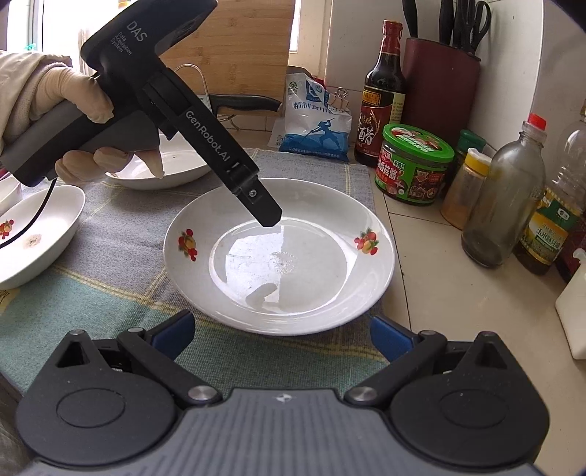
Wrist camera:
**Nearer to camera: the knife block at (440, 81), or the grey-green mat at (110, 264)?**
The grey-green mat.

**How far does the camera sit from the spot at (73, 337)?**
7.1 cm.

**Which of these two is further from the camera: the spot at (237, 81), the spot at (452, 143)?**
The spot at (237, 81).

